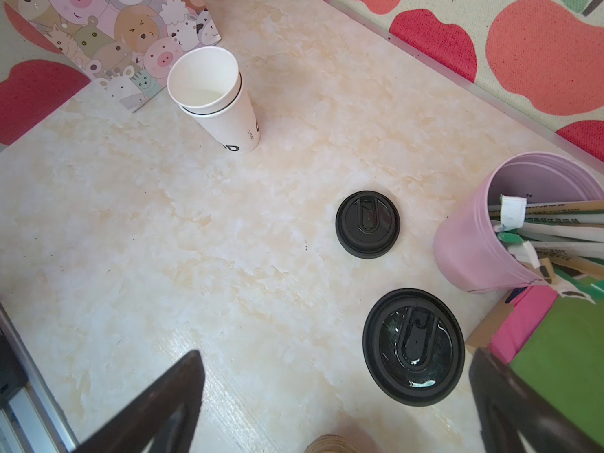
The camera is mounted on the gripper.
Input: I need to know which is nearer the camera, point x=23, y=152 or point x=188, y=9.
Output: point x=188, y=9
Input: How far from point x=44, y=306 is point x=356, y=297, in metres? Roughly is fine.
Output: 0.44 m
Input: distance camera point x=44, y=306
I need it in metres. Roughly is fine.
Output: 0.44 m
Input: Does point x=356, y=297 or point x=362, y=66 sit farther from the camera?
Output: point x=362, y=66
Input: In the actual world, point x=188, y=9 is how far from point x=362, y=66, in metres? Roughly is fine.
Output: 0.29 m
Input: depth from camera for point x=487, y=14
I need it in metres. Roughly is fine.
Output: 0.34 m
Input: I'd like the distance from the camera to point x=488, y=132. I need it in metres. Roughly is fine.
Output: 0.39 m
